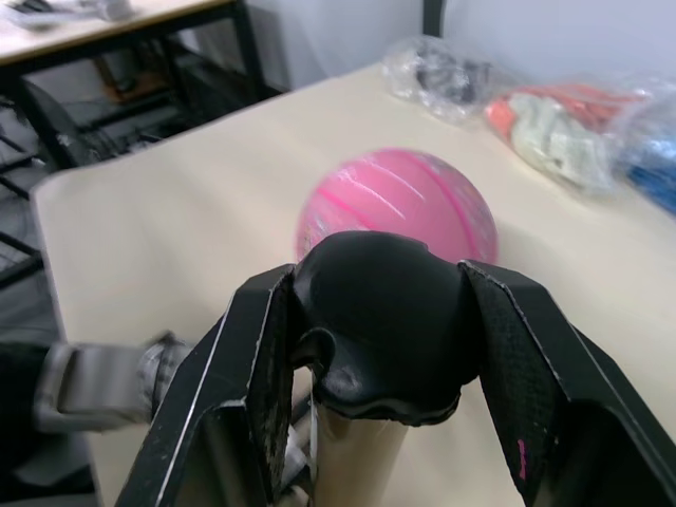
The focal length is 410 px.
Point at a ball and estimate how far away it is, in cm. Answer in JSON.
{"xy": [405, 192], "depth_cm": 32.1}
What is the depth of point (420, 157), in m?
0.344
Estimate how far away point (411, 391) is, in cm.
7.1
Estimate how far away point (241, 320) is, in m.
0.069
